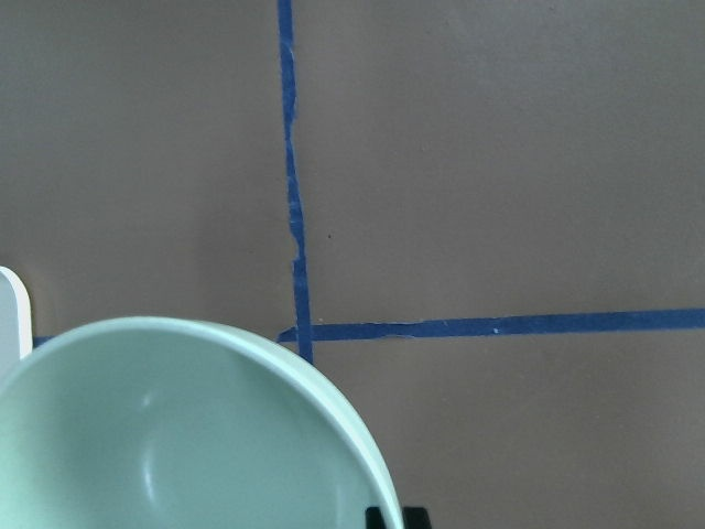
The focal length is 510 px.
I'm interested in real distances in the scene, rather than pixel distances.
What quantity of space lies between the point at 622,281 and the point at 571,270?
25 mm

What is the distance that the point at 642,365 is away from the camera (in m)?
0.254

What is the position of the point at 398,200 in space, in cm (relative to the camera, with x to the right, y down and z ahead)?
(2.6, -3.6, 29.5)

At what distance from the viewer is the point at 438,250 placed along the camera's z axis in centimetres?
28.7

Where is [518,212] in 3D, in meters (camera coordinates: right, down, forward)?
(0.088, -0.027, 0.274)

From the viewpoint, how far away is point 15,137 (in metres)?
0.394

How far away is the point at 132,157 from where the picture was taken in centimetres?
35.7

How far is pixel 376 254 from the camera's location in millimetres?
299

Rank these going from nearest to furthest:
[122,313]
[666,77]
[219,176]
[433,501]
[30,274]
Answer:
[666,77] < [433,501] < [219,176] < [122,313] < [30,274]

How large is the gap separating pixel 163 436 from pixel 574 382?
20.0 centimetres

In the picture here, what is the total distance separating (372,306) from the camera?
0.300 meters

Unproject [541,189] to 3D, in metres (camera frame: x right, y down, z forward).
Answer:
(0.100, -0.039, 0.270)

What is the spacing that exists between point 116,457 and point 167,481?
0.021 meters

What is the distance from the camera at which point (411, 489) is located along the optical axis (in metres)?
0.291

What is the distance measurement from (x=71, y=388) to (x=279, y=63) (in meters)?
0.227

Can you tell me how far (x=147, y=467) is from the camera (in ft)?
0.619

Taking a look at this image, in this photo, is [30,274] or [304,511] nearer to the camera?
[304,511]

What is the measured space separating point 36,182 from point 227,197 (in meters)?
0.168

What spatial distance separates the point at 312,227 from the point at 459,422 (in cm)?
14.2

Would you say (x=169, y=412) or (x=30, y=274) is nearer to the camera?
(x=169, y=412)

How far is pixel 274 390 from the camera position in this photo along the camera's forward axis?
18.6 cm

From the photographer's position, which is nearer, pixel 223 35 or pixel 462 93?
pixel 462 93

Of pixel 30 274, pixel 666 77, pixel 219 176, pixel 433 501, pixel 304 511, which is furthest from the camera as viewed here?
pixel 30 274
